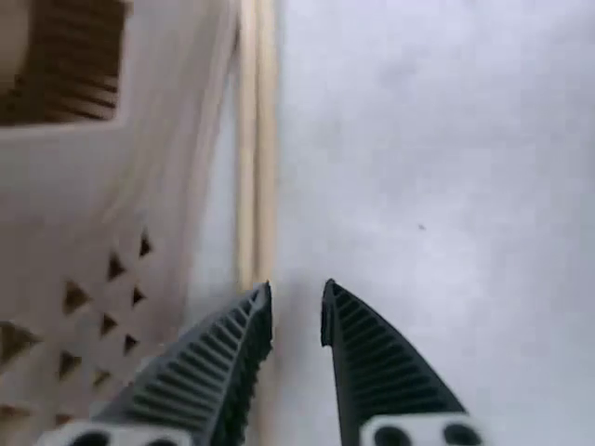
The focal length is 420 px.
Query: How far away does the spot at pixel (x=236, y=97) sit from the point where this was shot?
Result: 13.5 cm
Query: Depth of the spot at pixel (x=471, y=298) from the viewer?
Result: 14.3 cm
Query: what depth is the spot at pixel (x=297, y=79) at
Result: 12.9 cm
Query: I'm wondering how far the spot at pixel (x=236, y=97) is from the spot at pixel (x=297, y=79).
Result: 2.1 cm
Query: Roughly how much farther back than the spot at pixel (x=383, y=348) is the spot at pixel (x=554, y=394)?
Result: 4.9 cm
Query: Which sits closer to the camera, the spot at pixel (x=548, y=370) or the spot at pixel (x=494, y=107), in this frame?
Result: the spot at pixel (x=494, y=107)
